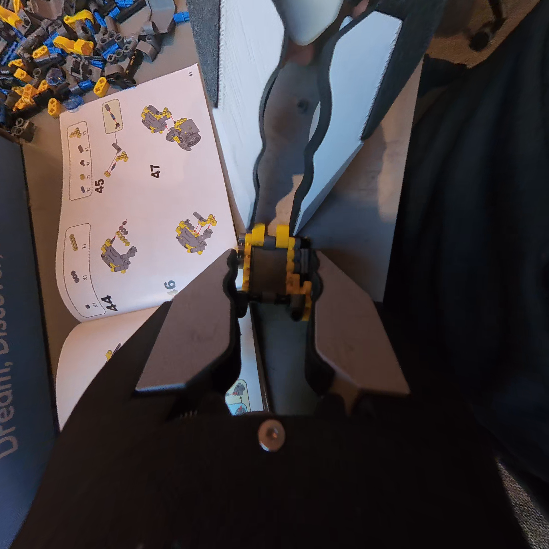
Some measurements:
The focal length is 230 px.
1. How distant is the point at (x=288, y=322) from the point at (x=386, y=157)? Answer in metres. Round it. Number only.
0.13
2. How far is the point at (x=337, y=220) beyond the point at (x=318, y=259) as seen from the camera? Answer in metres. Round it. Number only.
0.03
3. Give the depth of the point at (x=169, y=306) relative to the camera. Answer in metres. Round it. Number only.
0.09
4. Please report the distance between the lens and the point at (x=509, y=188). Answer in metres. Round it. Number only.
0.12
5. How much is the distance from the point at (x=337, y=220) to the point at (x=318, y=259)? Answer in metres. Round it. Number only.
0.05
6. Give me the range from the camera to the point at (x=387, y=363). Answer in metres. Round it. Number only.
0.07
